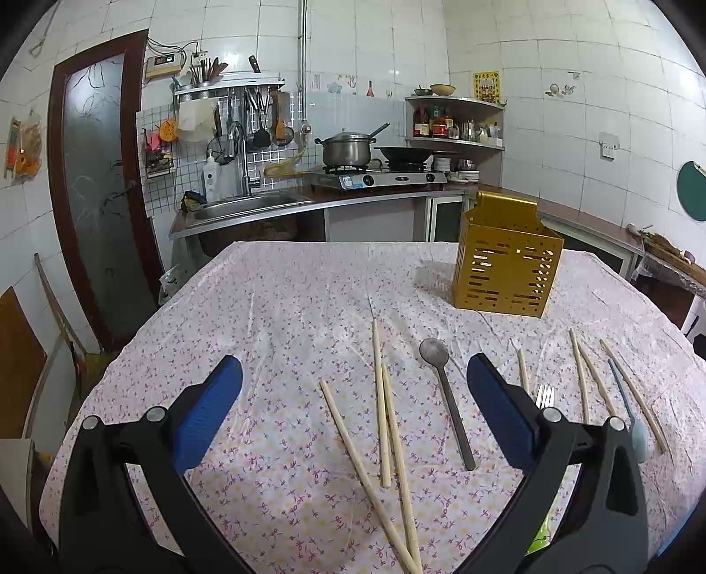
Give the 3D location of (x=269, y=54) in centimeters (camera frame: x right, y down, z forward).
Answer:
(-47.8, -131.2, 110.9)

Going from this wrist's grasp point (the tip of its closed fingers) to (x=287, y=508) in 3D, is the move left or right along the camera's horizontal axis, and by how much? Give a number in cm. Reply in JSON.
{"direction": "left", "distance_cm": 4.8}

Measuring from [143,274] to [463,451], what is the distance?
1703 mm

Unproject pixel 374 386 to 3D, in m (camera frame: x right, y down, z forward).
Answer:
(0.022, 0.106, 0.266)

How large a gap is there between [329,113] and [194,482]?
1.788m

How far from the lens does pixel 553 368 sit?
0.861 ft

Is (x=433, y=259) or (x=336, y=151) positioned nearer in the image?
(x=433, y=259)

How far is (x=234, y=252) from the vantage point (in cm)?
57.9

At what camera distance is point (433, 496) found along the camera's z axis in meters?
0.155

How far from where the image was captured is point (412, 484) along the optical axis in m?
0.168

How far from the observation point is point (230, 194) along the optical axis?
52.45 inches

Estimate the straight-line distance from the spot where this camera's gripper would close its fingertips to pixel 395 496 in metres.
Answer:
0.135

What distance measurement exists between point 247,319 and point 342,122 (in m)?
1.590

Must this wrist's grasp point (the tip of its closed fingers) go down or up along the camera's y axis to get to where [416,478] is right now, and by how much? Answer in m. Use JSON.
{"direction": "down", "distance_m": 0.121}

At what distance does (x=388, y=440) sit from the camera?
210 mm

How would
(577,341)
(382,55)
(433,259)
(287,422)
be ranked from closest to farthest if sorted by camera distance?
1. (287,422)
2. (577,341)
3. (433,259)
4. (382,55)

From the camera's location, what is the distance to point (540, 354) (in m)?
0.287

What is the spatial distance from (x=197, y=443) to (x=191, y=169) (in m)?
1.537

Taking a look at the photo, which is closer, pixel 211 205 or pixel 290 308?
pixel 290 308

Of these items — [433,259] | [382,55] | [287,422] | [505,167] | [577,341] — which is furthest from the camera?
[505,167]

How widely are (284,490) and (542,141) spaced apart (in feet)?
7.070

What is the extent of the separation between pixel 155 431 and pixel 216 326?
0.322 metres

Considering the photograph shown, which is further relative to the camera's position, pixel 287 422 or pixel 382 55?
pixel 382 55

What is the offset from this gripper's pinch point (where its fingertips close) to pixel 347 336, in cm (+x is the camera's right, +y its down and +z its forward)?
(-0.7, 3.3, 20.8)

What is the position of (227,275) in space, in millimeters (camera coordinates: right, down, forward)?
(-235, -13, 478)

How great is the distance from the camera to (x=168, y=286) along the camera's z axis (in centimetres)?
117.9

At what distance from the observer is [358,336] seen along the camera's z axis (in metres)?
0.338
